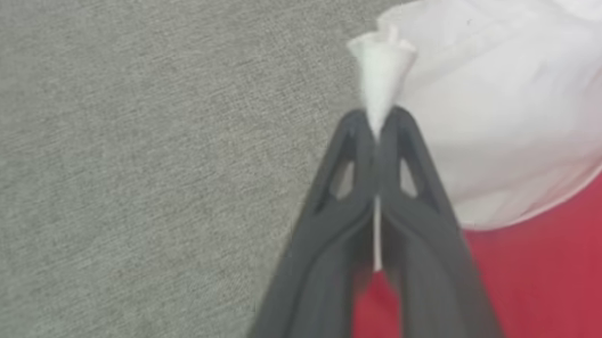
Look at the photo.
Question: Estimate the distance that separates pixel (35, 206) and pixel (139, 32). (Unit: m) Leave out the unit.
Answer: 0.090

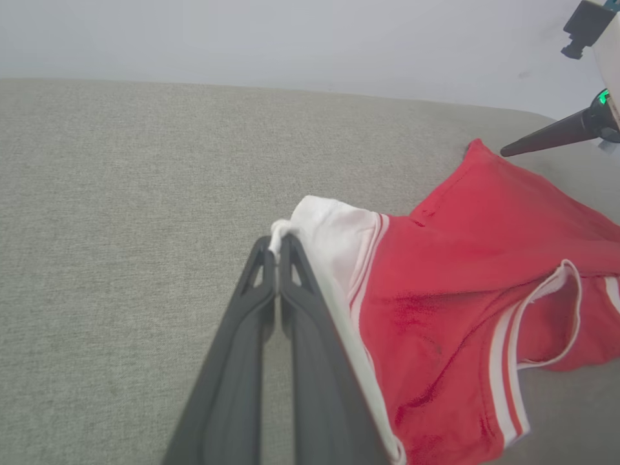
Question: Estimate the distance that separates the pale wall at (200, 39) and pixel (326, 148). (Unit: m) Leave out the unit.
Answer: 0.354

